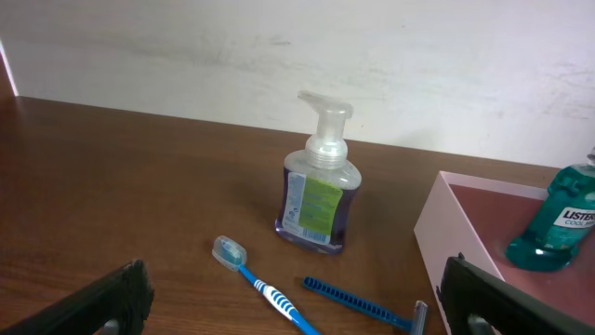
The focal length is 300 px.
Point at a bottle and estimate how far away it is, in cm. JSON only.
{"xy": [321, 176], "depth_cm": 29.2}
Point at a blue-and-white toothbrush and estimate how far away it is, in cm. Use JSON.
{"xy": [228, 250], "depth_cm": 30.1}
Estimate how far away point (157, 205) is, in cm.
37.4
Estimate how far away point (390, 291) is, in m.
0.31
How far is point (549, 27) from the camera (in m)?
0.52
